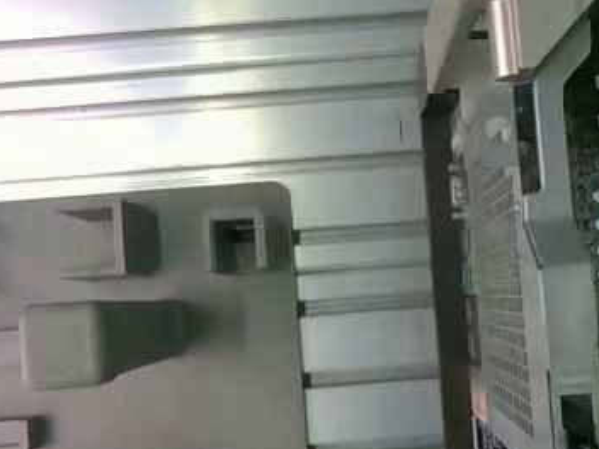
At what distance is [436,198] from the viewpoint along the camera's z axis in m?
0.353

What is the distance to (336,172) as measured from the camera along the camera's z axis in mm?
379

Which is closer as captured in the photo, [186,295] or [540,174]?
[540,174]

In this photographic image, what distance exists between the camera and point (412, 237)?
0.372 metres

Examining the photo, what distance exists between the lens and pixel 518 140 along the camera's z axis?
0.219m

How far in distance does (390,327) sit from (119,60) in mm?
213

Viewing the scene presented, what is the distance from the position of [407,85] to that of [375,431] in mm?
193

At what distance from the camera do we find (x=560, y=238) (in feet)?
0.681

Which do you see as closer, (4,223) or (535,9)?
(535,9)

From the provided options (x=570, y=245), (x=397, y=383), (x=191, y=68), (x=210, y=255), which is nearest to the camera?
(x=570, y=245)

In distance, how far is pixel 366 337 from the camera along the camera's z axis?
368mm

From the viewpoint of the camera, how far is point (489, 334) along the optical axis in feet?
0.943

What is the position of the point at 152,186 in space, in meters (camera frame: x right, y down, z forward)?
(-0.081, -0.021, 0.388)

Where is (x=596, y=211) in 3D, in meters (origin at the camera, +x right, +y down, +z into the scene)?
(0.158, -0.007, 0.345)

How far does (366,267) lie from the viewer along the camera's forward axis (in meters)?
0.373

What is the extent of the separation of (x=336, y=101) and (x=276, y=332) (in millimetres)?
133

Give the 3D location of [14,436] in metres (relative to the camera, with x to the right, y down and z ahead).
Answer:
(-0.149, 0.111, 0.362)

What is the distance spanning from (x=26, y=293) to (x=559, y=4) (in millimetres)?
305

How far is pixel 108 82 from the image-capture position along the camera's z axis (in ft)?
1.300

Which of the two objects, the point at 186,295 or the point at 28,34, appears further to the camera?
the point at 28,34

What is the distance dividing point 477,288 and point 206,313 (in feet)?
0.486

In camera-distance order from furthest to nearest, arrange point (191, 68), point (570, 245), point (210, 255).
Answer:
1. point (191, 68)
2. point (210, 255)
3. point (570, 245)

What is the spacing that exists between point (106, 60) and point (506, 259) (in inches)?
10.27
